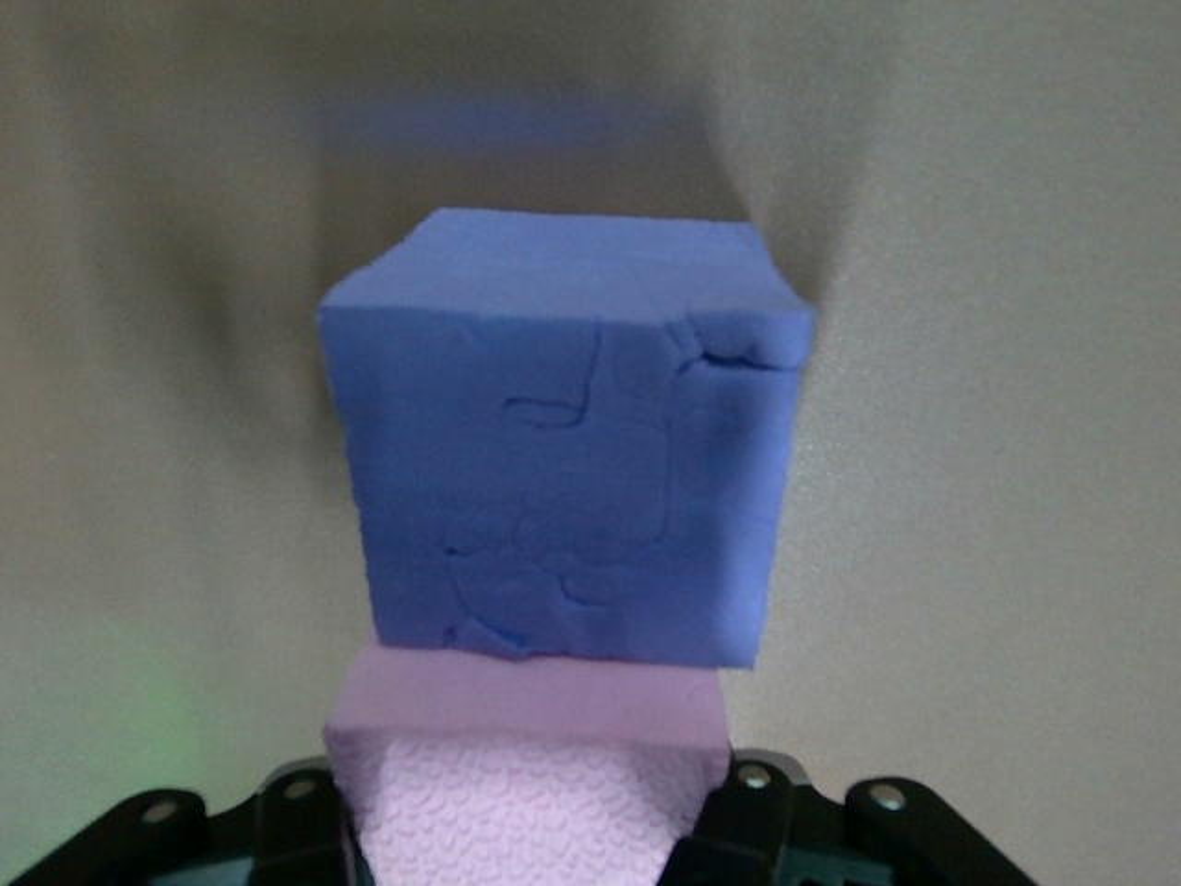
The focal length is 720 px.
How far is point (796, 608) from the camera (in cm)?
18.0
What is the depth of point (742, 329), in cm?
8.3
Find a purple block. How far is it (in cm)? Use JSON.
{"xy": [563, 388], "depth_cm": 8.7}
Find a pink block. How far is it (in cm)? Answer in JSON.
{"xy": [486, 770], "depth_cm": 10.3}
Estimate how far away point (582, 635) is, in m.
0.107
